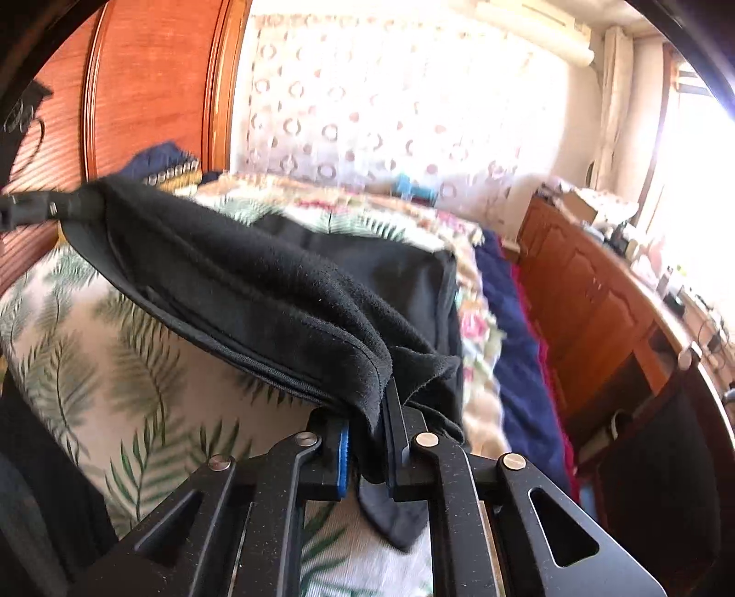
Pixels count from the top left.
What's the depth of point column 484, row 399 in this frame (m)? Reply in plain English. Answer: Estimated at 0.533 metres.
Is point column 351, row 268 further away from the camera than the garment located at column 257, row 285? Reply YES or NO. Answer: YES.
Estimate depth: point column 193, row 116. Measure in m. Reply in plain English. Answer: Roughly 0.839 metres from the viewpoint.
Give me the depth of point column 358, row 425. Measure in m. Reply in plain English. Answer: Maybe 0.086 metres.
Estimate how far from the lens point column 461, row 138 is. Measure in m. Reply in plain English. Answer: I'd say 1.626 metres.
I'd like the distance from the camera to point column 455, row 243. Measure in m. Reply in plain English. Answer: About 1.142 metres.
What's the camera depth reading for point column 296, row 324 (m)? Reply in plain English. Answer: Looks like 0.088 metres.
